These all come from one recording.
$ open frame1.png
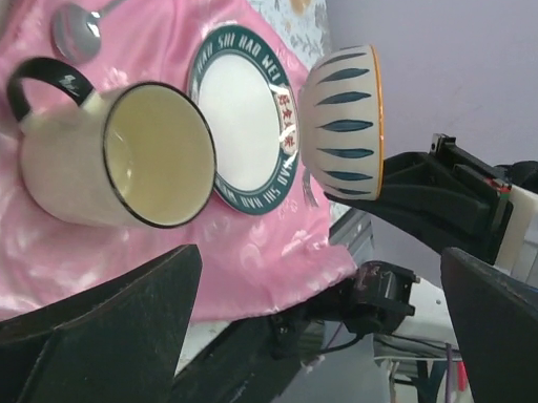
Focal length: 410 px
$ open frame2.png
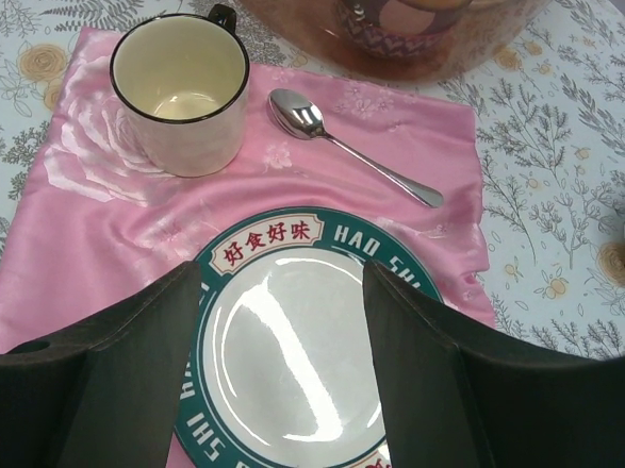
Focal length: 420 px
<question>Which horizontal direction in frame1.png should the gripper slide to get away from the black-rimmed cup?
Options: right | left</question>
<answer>right</answer>
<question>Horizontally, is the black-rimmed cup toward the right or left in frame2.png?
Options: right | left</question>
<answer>left</answer>
